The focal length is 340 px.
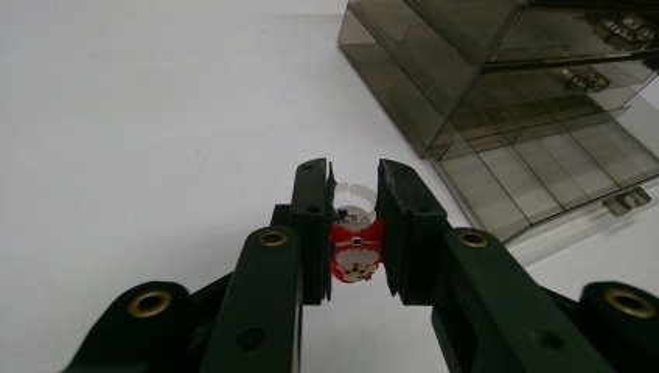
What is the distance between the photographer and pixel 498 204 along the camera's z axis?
7.32 inches

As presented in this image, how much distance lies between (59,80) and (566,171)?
346 millimetres

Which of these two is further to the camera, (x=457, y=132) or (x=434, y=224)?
(x=457, y=132)

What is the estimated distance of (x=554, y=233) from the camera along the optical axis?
0.697 feet

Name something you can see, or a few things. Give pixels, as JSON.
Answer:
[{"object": "tiny red Santa ring", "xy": [356, 250]}]

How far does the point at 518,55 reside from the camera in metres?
0.178

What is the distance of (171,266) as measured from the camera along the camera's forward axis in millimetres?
149

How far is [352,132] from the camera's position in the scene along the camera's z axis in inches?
8.96

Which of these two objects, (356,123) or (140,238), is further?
(356,123)

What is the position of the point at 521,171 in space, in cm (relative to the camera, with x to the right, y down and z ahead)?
(13.6, -1.1, 23.8)

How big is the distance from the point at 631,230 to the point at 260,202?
250 millimetres

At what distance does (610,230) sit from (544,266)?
7.2 centimetres

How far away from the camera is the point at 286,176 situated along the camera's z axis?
0.193 m

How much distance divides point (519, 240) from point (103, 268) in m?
0.220

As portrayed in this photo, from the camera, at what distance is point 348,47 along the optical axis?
0.272 metres

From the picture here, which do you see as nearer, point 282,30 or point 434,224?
point 434,224

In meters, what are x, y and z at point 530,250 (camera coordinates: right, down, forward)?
(0.120, 0.038, 0.200)

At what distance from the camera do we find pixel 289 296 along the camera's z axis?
5.7cm
